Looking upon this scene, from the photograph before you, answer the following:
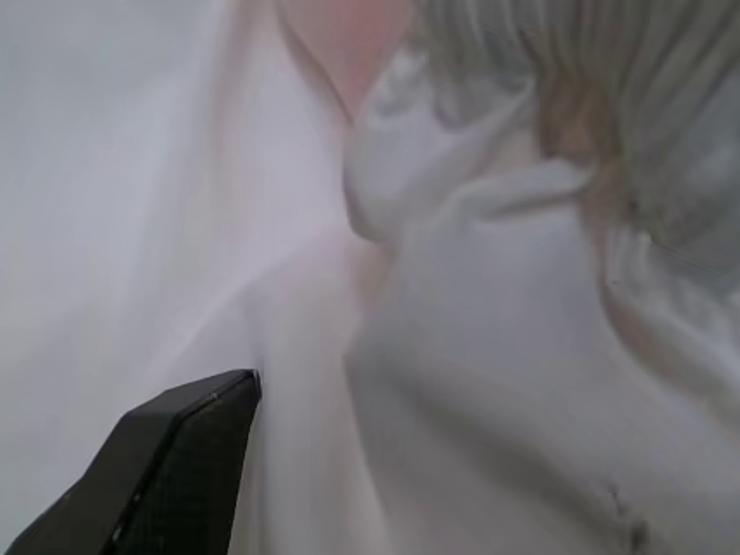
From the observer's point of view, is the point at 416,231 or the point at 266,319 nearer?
the point at 416,231

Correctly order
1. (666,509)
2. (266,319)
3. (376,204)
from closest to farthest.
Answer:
(666,509)
(376,204)
(266,319)

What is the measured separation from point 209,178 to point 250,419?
8.1cm

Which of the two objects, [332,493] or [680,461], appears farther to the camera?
[332,493]

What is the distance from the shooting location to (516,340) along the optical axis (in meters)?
0.068

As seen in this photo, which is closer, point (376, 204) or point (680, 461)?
point (680, 461)

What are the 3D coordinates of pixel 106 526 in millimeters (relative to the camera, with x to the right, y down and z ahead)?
(-24, 23, 63)

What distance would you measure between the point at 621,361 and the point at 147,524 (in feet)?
0.161

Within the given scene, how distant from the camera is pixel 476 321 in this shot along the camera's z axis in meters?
0.071

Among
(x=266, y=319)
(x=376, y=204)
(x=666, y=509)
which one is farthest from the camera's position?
(x=266, y=319)

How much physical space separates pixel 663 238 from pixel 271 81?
0.122 m

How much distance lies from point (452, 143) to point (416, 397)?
3.0 centimetres

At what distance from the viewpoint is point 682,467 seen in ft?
0.203

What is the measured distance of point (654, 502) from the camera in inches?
2.40

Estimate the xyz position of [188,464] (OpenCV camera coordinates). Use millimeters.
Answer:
(-20, 21, 76)

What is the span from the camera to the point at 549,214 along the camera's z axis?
71 mm

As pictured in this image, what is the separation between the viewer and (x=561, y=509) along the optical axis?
0.208ft

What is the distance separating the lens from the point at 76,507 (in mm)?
65

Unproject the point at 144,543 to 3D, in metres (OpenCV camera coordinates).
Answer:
(-0.022, 0.026, 0.066)

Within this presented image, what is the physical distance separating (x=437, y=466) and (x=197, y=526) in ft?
0.093

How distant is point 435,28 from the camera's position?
0.080 metres

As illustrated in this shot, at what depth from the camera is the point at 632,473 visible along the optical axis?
0.200ft

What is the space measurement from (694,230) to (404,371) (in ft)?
0.112
